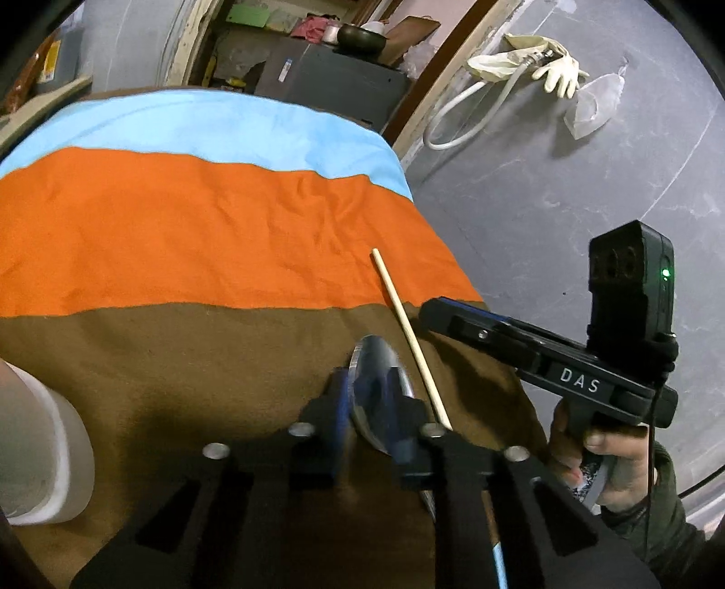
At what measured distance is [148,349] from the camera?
9.0 cm

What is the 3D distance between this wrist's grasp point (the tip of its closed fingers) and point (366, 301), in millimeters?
54

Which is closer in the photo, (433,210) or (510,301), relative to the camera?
(510,301)

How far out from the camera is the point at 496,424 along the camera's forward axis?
15.4cm

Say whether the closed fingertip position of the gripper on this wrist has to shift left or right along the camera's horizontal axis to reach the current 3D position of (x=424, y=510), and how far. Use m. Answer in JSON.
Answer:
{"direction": "right", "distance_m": 0.028}

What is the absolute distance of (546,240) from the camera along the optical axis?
1.915ft

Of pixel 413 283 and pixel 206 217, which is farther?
pixel 413 283

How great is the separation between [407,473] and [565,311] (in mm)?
687

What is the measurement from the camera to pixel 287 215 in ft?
0.606

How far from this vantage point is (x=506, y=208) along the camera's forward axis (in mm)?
668

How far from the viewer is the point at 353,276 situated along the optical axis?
0.179m

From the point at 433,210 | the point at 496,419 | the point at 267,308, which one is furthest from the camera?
the point at 433,210

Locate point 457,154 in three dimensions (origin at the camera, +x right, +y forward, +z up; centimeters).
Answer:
(30.6, 77.5, 49.3)

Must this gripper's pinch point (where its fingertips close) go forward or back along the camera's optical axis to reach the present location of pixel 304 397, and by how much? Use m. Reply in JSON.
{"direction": "back", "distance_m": 0.018}

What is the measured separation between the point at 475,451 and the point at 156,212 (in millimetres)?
198

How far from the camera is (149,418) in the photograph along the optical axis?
0.075 m

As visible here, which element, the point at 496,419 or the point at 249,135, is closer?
the point at 496,419

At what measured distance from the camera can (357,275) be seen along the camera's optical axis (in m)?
0.181

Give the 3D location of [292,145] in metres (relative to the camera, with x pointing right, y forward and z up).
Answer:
(-0.073, 0.245, 0.164)

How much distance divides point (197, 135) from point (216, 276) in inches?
6.75

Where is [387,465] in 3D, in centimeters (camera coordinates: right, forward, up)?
(1.0, 11.0, -7.1)

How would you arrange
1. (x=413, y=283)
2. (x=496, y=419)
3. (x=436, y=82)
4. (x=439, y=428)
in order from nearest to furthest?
(x=439, y=428)
(x=496, y=419)
(x=413, y=283)
(x=436, y=82)

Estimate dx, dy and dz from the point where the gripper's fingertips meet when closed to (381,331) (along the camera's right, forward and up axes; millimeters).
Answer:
(10, 28, 20)

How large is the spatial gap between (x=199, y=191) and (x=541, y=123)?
81.9 cm

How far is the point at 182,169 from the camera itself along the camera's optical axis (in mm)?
160

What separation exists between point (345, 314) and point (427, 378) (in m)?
0.058

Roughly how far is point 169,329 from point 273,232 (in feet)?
0.305
